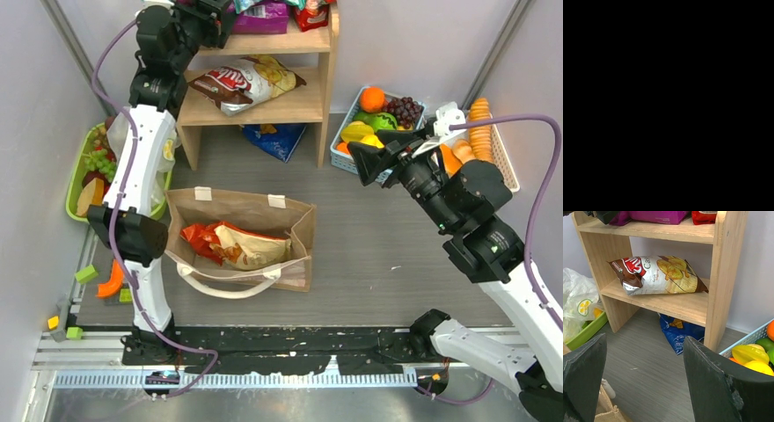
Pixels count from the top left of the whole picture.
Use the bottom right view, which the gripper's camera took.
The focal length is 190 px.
Say the depth of the point at (602, 290). In metres, please. -> Approximately 0.634 meters.
Could you estimate how far the floor at pixel (643, 378) is from the camera? In metres, please. -> Estimated at 0.618 meters.
Relative to the camera, is the point at (766, 256) farther off than the point at (570, 224)? Write 1 for yes and 0 for no. -> 0
Which is farther from the spot the photo was taken from, the point at (769, 281) or the point at (654, 220)? -> The point at (769, 281) is the more distant one.
What's the distance to the point at (705, 291) from the camera position? In metres, please. -> Depth: 0.582 meters.
how far away is the point at (614, 228) from the camera in this shot
In metres, please. -> Close to 0.439 meters.
